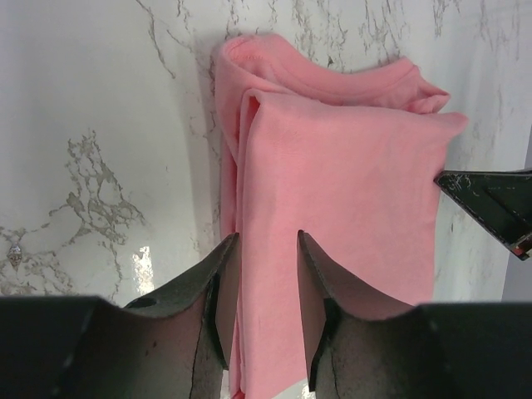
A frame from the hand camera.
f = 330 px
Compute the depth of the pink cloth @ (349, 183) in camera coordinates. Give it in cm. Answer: 22.0 cm
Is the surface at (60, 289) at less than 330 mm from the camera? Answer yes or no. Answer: yes
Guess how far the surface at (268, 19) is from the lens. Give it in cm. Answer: 18.3 cm
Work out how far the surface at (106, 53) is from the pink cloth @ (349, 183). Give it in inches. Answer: 6.2 in
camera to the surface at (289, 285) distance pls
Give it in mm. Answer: 202 mm
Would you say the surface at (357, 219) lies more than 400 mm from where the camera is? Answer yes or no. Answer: no
